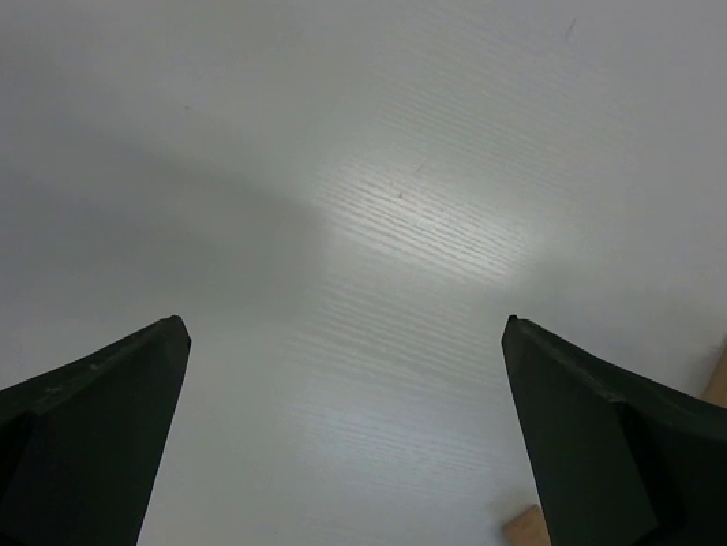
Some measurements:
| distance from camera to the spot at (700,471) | 0.061 meters |
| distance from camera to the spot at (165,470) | 0.297 meters |
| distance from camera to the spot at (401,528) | 0.338 meters |
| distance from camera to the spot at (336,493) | 0.322 meters |
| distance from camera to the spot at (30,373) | 0.271 meters |
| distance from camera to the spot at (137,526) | 0.118 meters |
